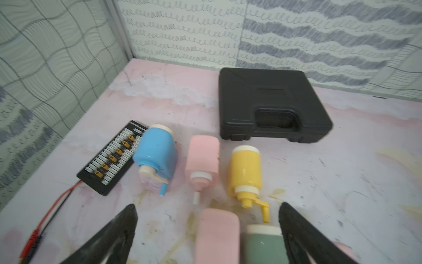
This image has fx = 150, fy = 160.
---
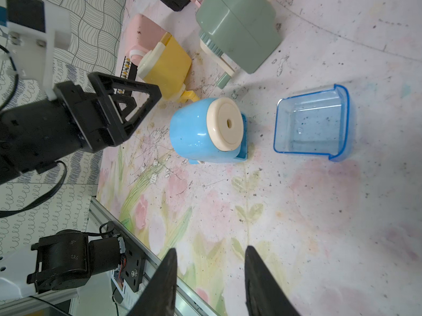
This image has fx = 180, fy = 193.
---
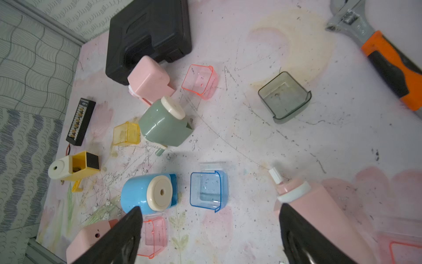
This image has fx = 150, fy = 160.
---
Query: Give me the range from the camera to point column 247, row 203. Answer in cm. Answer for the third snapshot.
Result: Approx. 23.1 cm.
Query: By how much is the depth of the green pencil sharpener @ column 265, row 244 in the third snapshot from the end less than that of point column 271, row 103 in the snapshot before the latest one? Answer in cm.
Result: 3.8 cm.
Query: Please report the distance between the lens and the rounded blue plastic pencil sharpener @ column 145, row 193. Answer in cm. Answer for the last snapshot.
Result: Approx. 21.7 cm.
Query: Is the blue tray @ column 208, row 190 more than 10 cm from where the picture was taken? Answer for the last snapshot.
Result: Yes.
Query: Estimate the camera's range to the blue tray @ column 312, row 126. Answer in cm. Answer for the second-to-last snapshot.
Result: Approx. 17.9 cm.
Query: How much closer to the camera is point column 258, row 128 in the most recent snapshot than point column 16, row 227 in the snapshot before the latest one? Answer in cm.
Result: 25.1 cm.
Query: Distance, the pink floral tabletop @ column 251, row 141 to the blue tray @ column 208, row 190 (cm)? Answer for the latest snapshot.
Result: Approx. 11.0 cm.
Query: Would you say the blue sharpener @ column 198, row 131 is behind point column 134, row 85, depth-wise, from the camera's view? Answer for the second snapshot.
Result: No.
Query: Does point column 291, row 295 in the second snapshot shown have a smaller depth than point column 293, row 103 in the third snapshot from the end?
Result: Yes.
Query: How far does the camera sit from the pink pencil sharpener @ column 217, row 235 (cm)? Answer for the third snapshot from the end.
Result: Approx. 18.0 cm.
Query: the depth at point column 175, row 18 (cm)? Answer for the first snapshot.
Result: Approx. 44.3 cm.
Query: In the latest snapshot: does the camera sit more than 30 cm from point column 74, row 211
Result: Yes.
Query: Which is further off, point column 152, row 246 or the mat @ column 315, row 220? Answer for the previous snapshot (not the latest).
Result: Point column 152, row 246.
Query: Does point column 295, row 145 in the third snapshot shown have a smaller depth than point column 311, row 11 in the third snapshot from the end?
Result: Yes.
